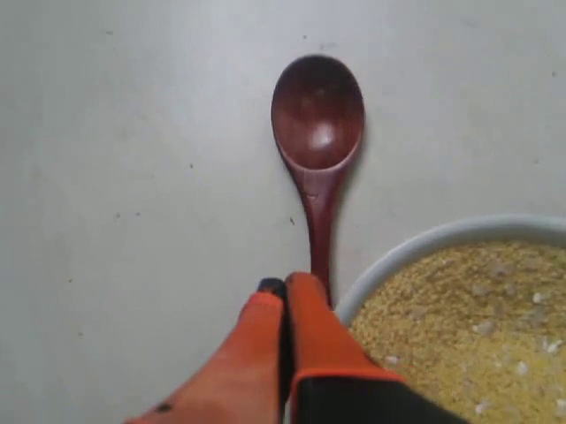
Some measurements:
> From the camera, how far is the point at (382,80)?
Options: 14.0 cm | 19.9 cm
19.9 cm
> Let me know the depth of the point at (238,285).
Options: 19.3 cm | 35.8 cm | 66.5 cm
19.3 cm
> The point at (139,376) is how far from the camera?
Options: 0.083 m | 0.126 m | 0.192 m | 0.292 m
0.192 m
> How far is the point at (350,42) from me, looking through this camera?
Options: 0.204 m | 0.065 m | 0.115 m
0.204 m
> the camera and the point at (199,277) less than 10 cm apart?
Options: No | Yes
No
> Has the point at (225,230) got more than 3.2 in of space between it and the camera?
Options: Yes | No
Yes
